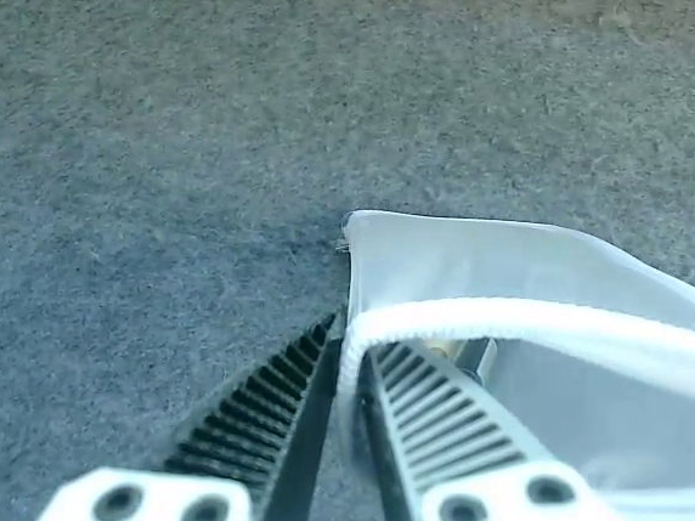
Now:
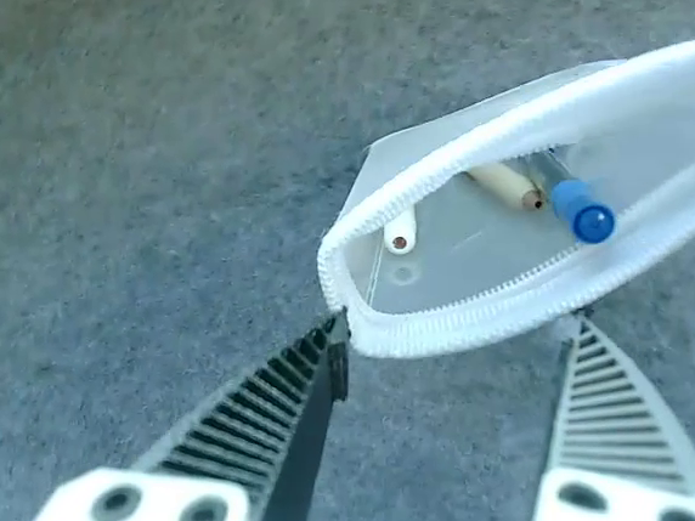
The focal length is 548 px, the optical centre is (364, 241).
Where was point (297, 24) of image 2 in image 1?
[322, 78]
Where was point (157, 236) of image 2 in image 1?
[84, 230]
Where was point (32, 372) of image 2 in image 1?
out of view
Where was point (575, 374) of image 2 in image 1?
on the gripper
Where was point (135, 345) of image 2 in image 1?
[4, 343]
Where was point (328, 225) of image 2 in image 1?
[279, 292]
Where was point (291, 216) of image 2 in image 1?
[242, 267]
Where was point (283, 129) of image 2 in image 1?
[269, 174]
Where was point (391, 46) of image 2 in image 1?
[408, 139]
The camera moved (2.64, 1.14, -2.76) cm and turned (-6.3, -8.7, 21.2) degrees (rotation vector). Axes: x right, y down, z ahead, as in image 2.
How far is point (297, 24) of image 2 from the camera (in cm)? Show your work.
Match in image 1: (322, 78)
Lens distortion: small
With the camera's turn undone = (322, 78) rotated by (6.3, 8.7, -21.2) degrees = (334, 25)
Shift in x = 334 - 297 = 37 px
Pixels from centre = 334 - 364 = -30 px
Depth = (focal length × move right - pixels from centre × move ahead) / shift = (548 × 2.64 - (-30) × (-2.76)) / 37 = (1446.72 - 82.8) / 37 = 1363.92 / 37 = 36.9 cm
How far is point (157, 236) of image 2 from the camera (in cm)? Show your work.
Match in image 1: (84, 230)
Lens distortion: small
With the camera's turn undone = (84, 230) rotated by (6.3, 8.7, -21.2) degrees = (184, 255)
Shift in x = 184 - 157 = 27 px
Pixels from centre = 184 - 364 = -180 px
Depth = (focal length × move right - pixels from centre × move ahead) / shift = (548 × 2.64 - (-180) × (-2.76)) / 27 = (1446.72 - 496.8) / 27 = 949.92 / 27 = 35.2 cm
